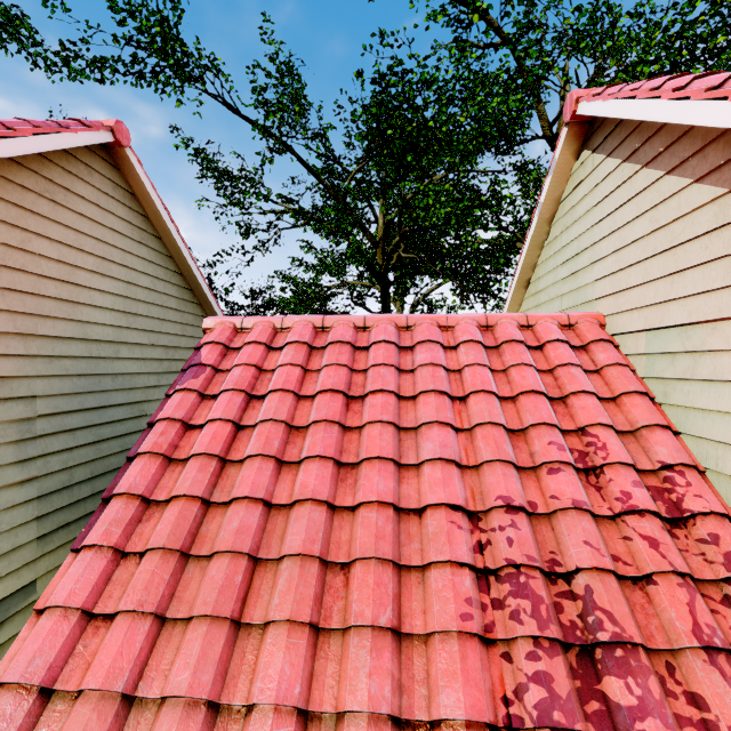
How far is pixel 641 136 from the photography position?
394cm

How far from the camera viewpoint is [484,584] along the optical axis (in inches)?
104

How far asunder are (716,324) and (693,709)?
2.70 meters

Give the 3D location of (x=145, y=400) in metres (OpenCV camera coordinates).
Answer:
(-3.88, 0.62, 6.45)

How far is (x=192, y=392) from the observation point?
13.5ft

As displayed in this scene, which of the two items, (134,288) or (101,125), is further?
(134,288)

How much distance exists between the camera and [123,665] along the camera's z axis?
234cm

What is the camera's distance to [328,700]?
2.21m

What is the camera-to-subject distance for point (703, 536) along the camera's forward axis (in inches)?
107

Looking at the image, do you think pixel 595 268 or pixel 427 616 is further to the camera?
pixel 595 268

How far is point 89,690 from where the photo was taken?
7.48 feet

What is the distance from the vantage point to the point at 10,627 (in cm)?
421

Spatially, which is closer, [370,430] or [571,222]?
[370,430]

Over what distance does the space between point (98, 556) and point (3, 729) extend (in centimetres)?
96

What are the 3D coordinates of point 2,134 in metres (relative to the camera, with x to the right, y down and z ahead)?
(-3.83, -2.44, 3.86)

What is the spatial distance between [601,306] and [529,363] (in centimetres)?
155

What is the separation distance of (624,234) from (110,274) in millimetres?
7090

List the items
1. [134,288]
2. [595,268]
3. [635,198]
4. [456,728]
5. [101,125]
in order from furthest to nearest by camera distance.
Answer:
[134,288], [101,125], [595,268], [635,198], [456,728]

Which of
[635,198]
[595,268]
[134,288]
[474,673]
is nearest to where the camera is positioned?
[474,673]

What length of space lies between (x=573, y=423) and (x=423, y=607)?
223 cm

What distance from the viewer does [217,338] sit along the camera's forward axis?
477 centimetres

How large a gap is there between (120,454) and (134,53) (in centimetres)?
1543

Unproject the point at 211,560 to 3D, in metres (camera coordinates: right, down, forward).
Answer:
(-1.19, 1.51, 2.83)
